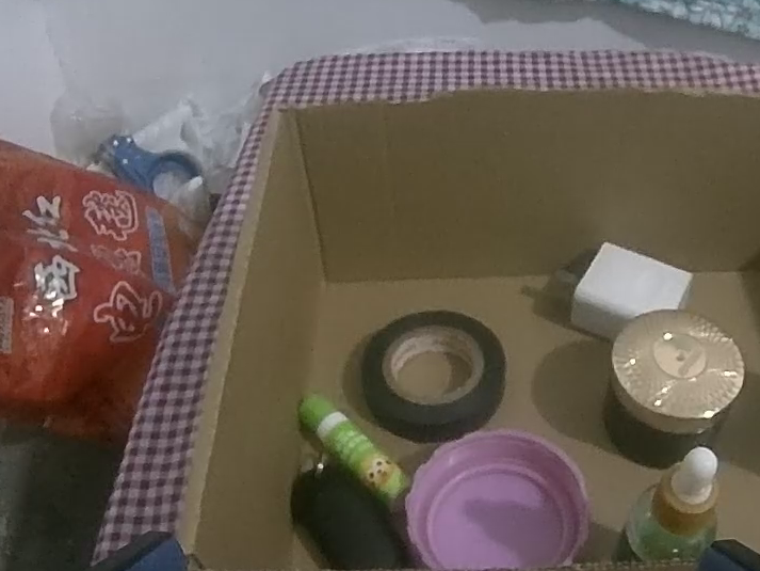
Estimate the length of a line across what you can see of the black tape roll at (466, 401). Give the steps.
Real span ≈ 6.2 cm
Edge pixels: (362, 376), (504, 376)
Span in the image = 504 - 362 = 142 px
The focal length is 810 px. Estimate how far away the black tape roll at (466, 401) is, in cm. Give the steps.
Distance = focal length · real span / span in the image = 810 · 6.2 / 142 = 35.4 cm
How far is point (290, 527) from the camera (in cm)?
31.4
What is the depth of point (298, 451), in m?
0.34
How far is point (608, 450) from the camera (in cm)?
34.0
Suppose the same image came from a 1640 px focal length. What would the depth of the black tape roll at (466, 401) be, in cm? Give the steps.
Distance = focal length · real span / span in the image = 1640 · 6.2 / 142 = 71.6 cm
